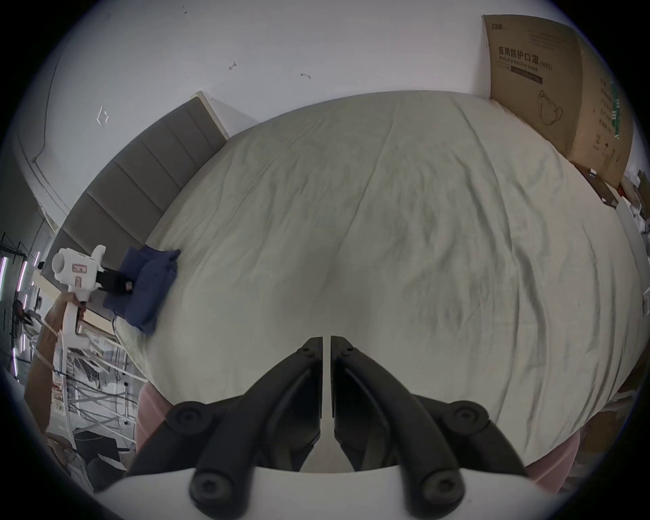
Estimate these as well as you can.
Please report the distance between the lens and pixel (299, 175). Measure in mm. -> 360 mm
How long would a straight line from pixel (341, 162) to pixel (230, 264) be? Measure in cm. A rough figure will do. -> 27 cm
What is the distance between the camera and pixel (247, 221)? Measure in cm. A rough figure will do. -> 33 cm
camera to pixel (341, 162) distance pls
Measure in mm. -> 342 mm
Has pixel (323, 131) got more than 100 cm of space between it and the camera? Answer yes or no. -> no
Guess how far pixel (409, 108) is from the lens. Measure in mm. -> 449 mm
